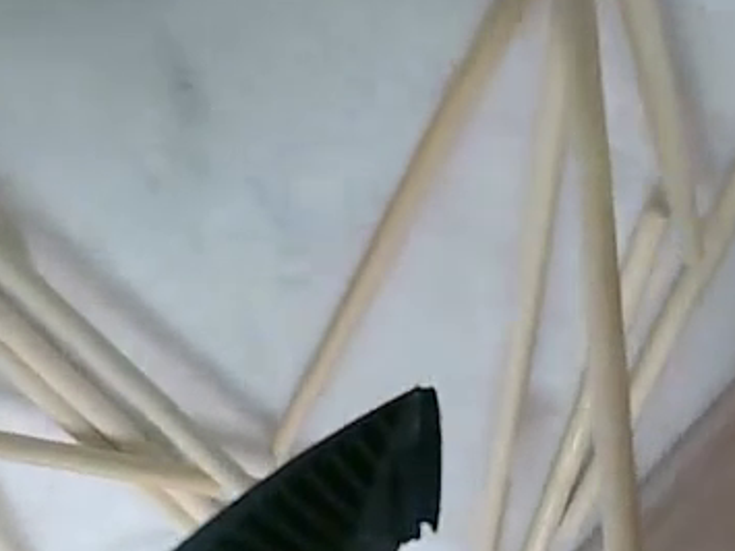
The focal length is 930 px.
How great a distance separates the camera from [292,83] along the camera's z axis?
17.4 cm

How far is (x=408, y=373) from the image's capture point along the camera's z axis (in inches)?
7.73

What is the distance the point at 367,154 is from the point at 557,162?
3.6 cm

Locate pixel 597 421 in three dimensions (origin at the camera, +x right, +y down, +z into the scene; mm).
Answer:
(48, 31, 192)

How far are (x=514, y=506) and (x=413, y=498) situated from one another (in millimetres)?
89

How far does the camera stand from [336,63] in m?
0.171

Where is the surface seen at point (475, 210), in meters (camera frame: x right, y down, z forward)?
(0.021, -0.013, 0.180)

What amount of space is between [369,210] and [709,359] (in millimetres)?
77

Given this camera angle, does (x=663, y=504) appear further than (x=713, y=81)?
Yes

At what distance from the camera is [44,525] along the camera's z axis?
0.219 m

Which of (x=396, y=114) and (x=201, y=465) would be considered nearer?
(x=396, y=114)

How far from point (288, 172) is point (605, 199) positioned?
0.199ft

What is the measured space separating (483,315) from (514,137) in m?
0.038

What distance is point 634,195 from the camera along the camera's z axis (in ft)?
0.578

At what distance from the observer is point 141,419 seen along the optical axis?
0.205 meters

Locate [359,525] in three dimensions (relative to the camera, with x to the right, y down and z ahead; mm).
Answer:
(-1, 28, 106)

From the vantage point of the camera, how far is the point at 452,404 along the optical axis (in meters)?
0.199

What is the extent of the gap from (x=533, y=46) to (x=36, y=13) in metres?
0.086

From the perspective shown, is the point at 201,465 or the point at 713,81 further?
the point at 201,465

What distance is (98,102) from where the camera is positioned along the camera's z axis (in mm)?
178

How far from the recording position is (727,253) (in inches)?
7.05
